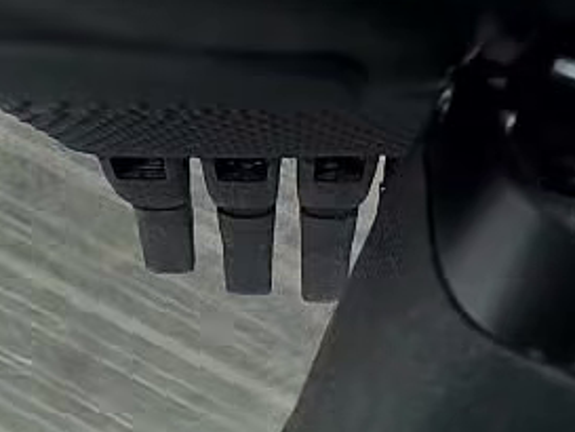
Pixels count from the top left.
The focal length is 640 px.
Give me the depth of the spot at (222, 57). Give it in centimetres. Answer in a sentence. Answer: The range from the camera to the spot at (222, 57) is 5.8 centimetres.
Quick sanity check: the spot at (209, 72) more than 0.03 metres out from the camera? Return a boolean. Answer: true
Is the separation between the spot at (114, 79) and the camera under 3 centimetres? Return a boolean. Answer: false
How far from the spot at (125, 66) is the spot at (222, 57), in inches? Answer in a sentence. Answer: From the spot at (222, 57) to the spot at (125, 66) it is 0.4 inches.
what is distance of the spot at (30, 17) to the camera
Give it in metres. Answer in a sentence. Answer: From where the picture was taken, the spot at (30, 17) is about 0.056 metres away.
